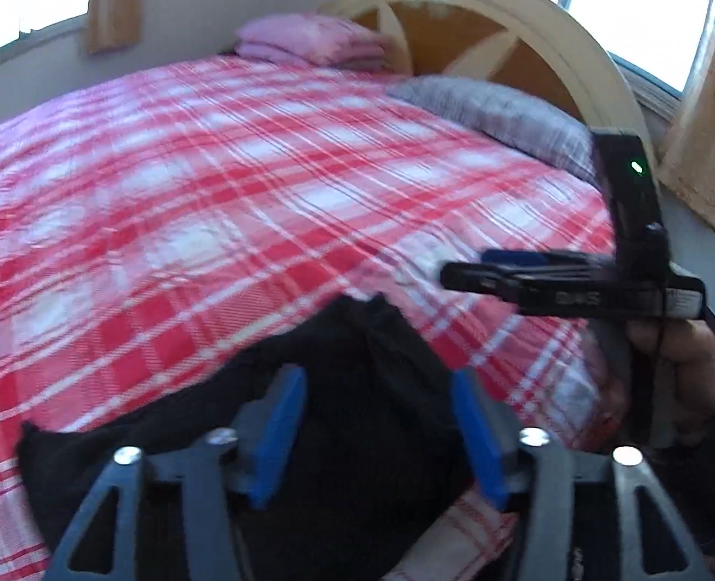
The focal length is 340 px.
Which of the red plaid bedspread @ column 195, row 219 and the folded black pants @ column 332, row 438 is at the greater distance from the camera? Use a full sentence.
When the red plaid bedspread @ column 195, row 219 and the folded black pants @ column 332, row 438 are compared by camera distance, the farther is the red plaid bedspread.

Need to know how much deeper the surface at column 435, row 354 is than the surface at column 288, row 483. In cm, please. Use a full sentence.
The surface at column 435, row 354 sits deeper in the scene than the surface at column 288, row 483, by 7.1 cm.

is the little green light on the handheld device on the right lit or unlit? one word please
lit

i need the depth for the surface at column 392, row 491
In cm, please. Use a full sentence.
The range from the camera to the surface at column 392, row 491 is 17.5 cm.

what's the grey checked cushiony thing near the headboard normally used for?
resting your head on

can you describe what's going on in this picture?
a bed with a red and white plaid cover fills most of the view, with a curved headboard and bedding at the far end. a piece of black clothing is lying on the near side of the bed. gripper jaws with blue pads are in the foreground, and a hand is holding another black gripper device on the right.

